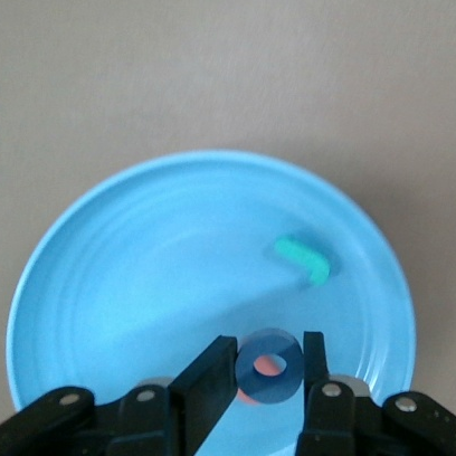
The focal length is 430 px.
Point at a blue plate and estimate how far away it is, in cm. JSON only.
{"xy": [160, 263], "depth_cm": 22.5}
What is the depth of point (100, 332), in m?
0.223
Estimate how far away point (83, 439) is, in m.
0.099
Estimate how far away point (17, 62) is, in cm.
21.6
